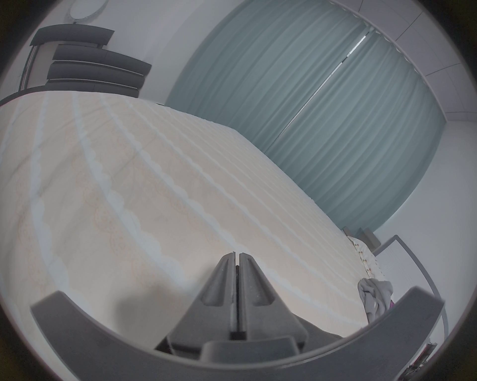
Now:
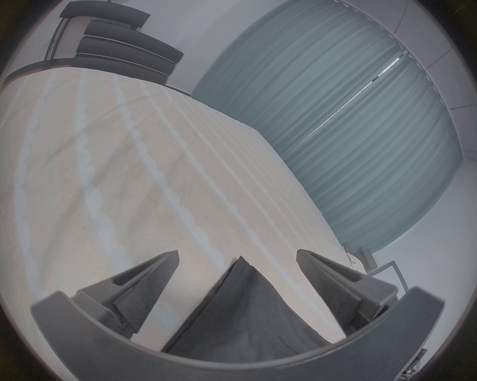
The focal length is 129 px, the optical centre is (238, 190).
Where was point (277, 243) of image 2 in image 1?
[263, 239]
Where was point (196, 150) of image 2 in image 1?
[154, 149]
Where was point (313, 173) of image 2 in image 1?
[299, 162]
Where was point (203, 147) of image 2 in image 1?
[163, 146]
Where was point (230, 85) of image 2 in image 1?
[202, 89]
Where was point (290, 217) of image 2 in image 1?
[277, 209]
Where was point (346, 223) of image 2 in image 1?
[341, 206]
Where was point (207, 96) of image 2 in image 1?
[182, 104]
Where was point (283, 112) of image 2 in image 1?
[259, 107]
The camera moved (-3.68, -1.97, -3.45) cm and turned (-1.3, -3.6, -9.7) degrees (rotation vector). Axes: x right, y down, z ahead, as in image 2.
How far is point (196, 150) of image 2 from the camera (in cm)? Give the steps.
In image 1: (154, 149)
Lens distortion: too large to triangulate
Estimated depth ~ 22.7 cm
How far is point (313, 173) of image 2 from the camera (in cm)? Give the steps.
In image 1: (299, 162)
Lens distortion: too large to triangulate
Estimated depth ~ 121.9 cm
